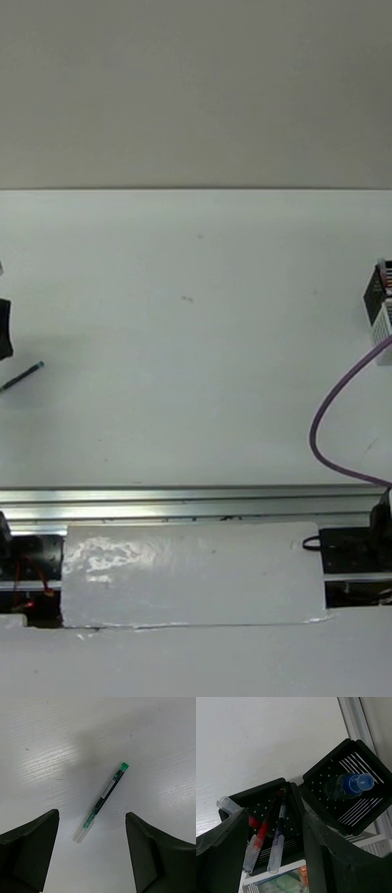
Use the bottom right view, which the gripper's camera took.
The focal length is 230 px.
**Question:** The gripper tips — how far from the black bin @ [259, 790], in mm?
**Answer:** 91 mm

